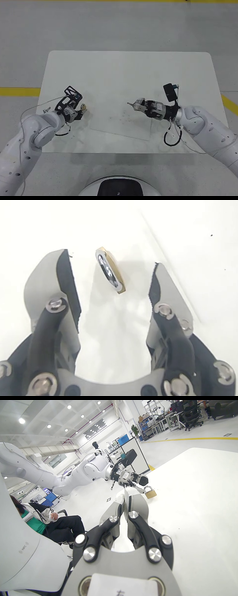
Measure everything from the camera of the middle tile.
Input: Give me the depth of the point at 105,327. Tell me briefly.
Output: About 8.0 inches from the camera.
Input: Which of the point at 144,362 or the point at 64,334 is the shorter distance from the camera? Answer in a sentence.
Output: Pretty sure it's the point at 64,334.
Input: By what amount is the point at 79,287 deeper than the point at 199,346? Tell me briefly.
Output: Estimated 4.4 inches.
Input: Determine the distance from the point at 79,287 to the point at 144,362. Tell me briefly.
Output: Looks like 4.1 inches.
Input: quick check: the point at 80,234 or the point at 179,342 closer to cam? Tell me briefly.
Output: The point at 179,342.
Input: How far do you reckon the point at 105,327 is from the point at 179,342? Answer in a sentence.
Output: I'd say 5.1 inches.
